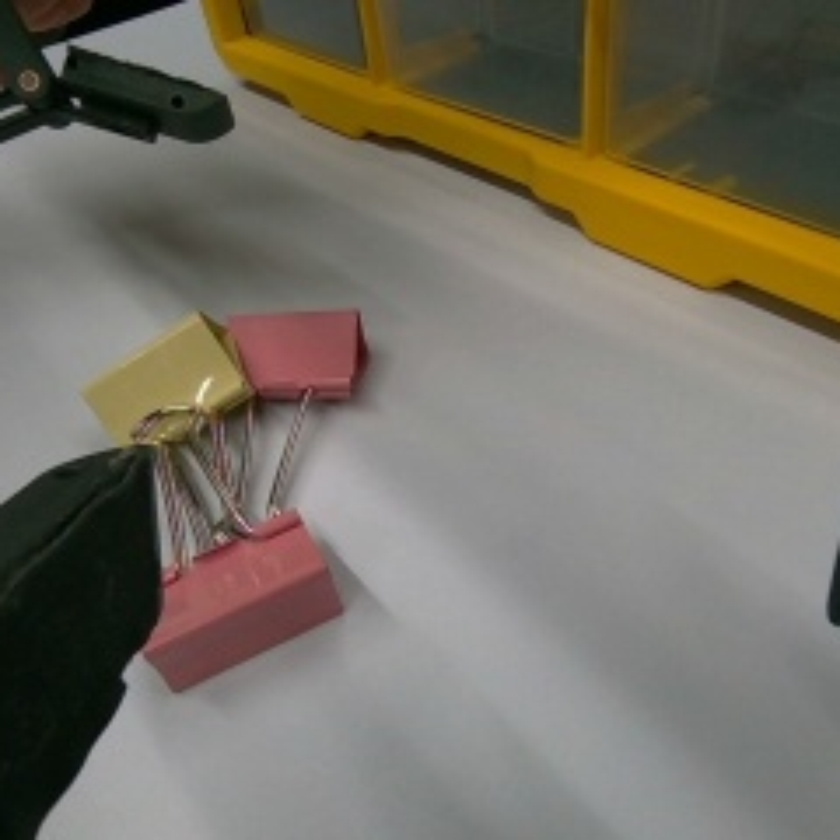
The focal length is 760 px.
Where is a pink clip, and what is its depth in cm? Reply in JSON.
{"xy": [253, 596], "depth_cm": 16.4}
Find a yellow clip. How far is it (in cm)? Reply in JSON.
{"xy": [180, 372], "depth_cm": 21.2}
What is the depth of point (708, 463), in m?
0.194
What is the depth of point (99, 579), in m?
0.075
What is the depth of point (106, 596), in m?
0.076
